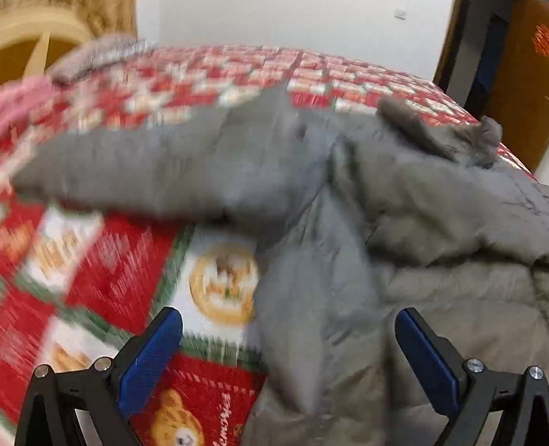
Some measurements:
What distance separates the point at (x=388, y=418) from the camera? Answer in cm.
7.8 centimetres

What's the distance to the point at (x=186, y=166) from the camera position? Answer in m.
0.173 metres

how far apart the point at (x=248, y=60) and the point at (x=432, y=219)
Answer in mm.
706 millimetres

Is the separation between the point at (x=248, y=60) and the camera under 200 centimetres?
Yes

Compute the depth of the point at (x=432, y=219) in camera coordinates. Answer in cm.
14.6 centimetres

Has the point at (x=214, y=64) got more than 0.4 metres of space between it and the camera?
Yes

